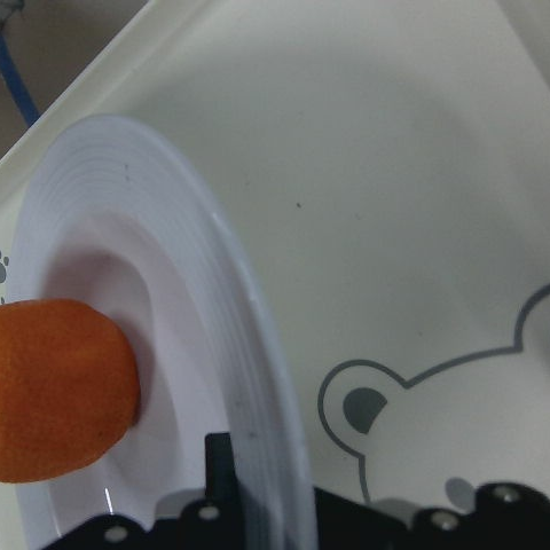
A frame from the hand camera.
- If the end effector wanted to touch the tray at (378, 205), how should it shift along each of its own axes? Roughly is fine.
- 5 cm to the right, 8 cm up, 2 cm forward
